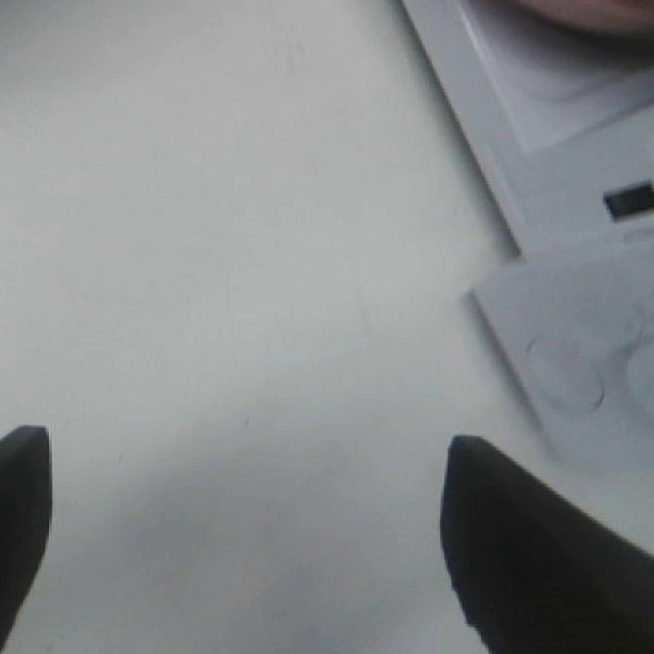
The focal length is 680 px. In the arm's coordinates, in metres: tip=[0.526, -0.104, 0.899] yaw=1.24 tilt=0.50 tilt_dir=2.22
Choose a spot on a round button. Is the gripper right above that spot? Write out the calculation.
Round button: pixel (572, 387)
Spot straight below the gripper: (134, 401)
Offset right in the image ≈ 0.177 m
Offset up in the image ≈ 0.006 m
Image right, in the arm's axes = (cos(yaw), sin(yaw)) = (cos(1.24), sin(1.24)) = (0.325, 0.946)
Image up, in the arm's axes = (-sin(yaw), cos(yaw)) = (-0.946, 0.325)
Move = offset right × image right + offset up × image up = 0.177 × (0.325, 0.946) + 0.006 × (-0.946, 0.325) = (0.052, 0.169) m
Target = tip + move = (0.526, -0.104) + (0.052, 0.169) = (0.578, 0.065) m
Distance to move = √(0.052² + 0.169²) = 0.177 m
Lined up (within 0.02 m)? 0.177 ≥ 0.02, so no
